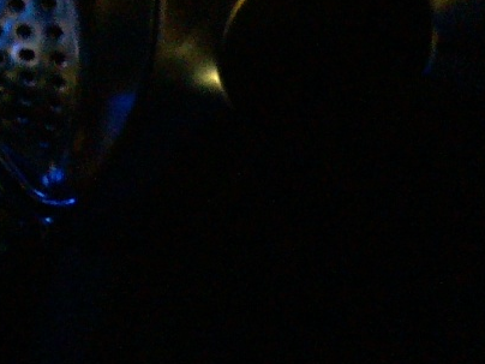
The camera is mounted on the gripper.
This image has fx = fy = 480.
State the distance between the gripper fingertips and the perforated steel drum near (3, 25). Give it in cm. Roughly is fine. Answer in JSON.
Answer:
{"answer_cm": 23}
